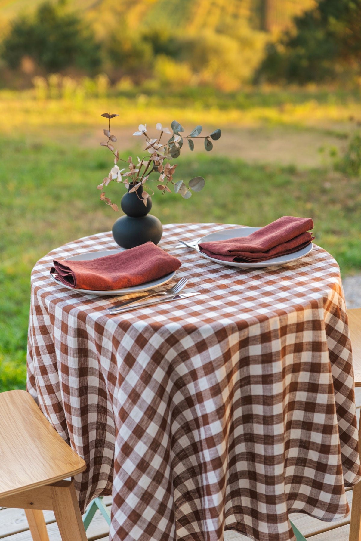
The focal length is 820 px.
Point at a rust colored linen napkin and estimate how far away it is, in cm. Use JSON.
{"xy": [116, 268], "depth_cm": 186.8}
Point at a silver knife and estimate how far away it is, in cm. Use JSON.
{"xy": [152, 303], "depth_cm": 173.4}
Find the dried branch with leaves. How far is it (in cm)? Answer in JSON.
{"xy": [154, 162], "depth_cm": 190.2}
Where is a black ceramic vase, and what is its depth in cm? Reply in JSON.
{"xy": [136, 222], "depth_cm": 201.7}
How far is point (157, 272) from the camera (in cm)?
180.8
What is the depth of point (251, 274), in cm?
188.2
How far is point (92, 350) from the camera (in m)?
1.74
